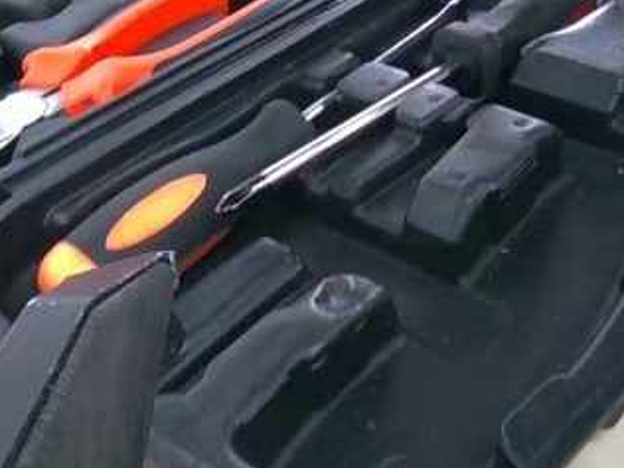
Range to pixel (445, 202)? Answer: 7.3 inches
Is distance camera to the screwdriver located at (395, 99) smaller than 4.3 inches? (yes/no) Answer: no
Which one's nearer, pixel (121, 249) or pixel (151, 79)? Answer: pixel (121, 249)
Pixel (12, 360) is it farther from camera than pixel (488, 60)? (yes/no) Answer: no
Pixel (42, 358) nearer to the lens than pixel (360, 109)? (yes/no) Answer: yes
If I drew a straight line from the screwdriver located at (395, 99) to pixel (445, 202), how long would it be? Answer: 1.7 inches
